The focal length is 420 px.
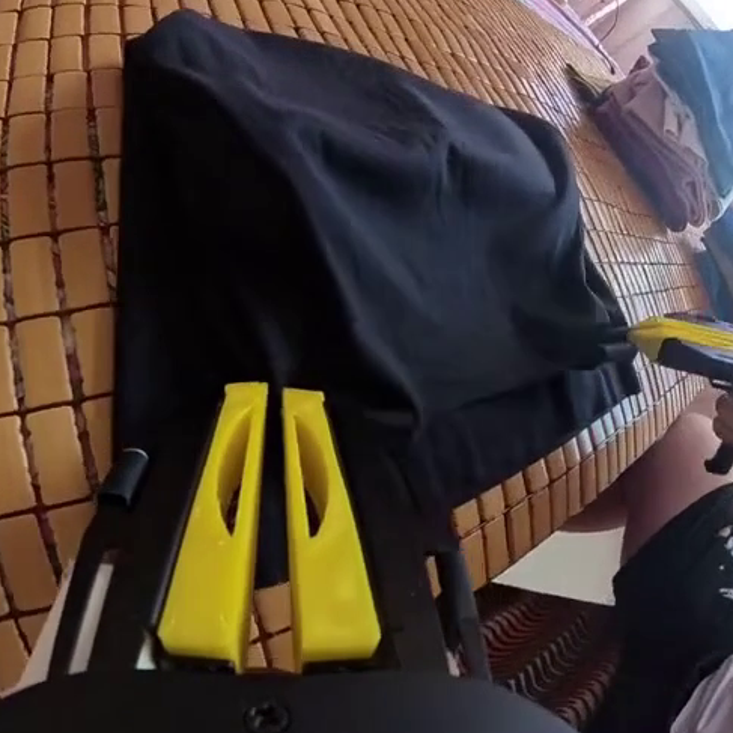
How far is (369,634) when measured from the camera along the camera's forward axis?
0.06m

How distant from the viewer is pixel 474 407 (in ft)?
0.74

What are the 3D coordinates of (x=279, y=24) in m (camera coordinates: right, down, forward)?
(-0.050, -0.244, 0.241)

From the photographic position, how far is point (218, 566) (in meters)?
0.07

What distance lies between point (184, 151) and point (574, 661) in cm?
47.0

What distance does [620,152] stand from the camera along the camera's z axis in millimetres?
515

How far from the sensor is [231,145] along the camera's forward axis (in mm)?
152

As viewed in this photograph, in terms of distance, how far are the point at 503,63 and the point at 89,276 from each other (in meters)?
0.50

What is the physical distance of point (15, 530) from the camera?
102 millimetres

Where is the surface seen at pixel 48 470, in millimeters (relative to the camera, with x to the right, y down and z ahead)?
(-106, 35, 113)

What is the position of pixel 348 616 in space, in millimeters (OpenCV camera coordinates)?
(-2, 41, 62)

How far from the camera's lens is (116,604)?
54 millimetres

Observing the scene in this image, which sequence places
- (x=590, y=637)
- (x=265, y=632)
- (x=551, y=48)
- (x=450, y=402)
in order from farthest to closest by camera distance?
(x=551, y=48)
(x=590, y=637)
(x=450, y=402)
(x=265, y=632)

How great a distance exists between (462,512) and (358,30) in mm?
361

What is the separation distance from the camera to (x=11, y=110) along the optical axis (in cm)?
12.7

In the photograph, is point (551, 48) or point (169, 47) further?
point (551, 48)

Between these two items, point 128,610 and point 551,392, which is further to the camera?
point 551,392

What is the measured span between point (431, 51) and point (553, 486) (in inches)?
14.93

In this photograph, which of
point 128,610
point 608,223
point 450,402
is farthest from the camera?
point 608,223

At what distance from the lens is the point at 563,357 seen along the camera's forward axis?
9.81 inches

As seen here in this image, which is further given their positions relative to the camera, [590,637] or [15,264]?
[590,637]

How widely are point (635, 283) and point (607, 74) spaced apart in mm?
717

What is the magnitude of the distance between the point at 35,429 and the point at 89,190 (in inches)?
3.96
